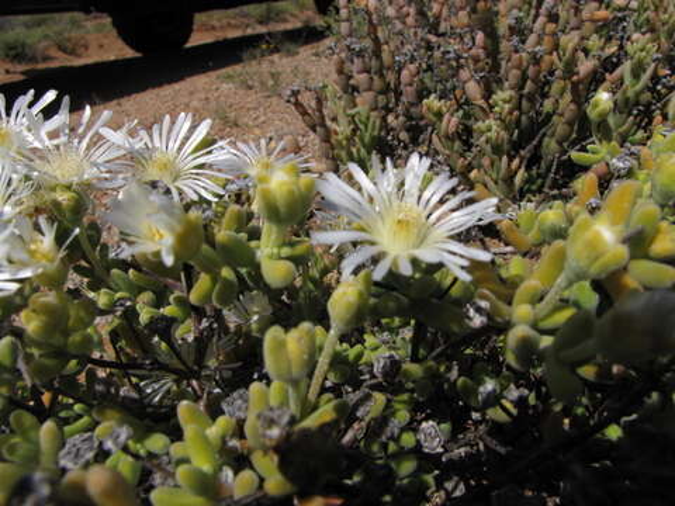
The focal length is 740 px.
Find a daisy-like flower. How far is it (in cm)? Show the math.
Location: (404, 219)
Edge pixels: (329, 205), (495, 218)
Size in pixels = √((495 − 329)² + (218 − 205)²) = 167 px
Physical size ≈ 2.8 cm
Distance from the camera = focal length × physical size ÷ size in pixels = 740 × 2.8 ÷ 167 = 12.4 cm
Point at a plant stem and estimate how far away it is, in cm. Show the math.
Location: (322, 366)
Edge pixels: (308, 405), (335, 328)
Size in pixels = √((335 − 308)² + (405 − 328)²) = 82 px
Physical size ≈ 1.3 cm
Distance from the camera = focal length × physical size ÷ size in pixels = 740 × 1.3 ÷ 82 = 11.7 cm
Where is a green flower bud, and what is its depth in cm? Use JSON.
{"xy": [594, 249], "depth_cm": 10.7}
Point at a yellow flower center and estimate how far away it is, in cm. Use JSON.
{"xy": [401, 228], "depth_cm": 12.3}
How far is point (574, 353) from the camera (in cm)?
10.9
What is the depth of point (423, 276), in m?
0.119
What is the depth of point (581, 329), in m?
0.108
